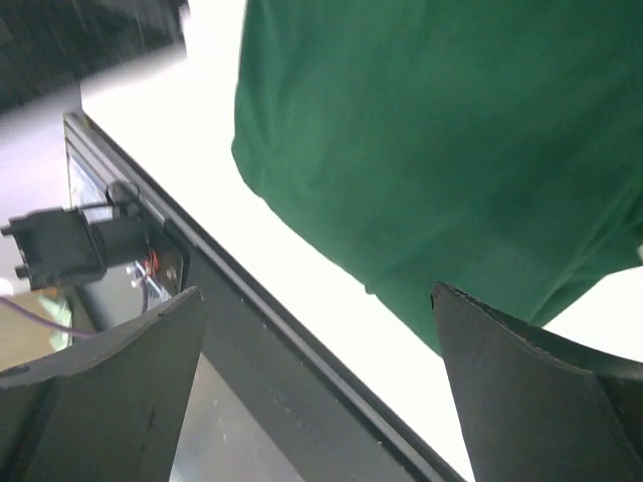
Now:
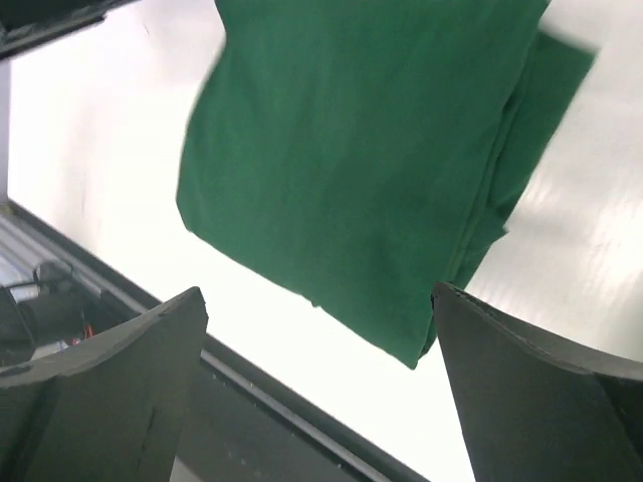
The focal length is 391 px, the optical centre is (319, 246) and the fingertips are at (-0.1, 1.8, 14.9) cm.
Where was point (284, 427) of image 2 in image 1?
[326, 387]
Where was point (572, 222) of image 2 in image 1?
out of view
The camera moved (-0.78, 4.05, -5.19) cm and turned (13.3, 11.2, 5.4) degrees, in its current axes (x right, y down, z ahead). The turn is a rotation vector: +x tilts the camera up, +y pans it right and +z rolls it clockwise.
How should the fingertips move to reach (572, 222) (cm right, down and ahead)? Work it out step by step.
Same point in image 1: out of view, so can't triangulate
Estimated depth ≈ 23.5 cm
Right of the camera ≈ 15.4 cm
Down from the camera ≈ -1.5 cm
From the fingertips = (right, down, depth) - fingertips = (15.4, -1.5, 23.5) - (-0.1, 1.8, 14.9) = (15.5, -3.3, 8.6) cm
Between the fingers? no
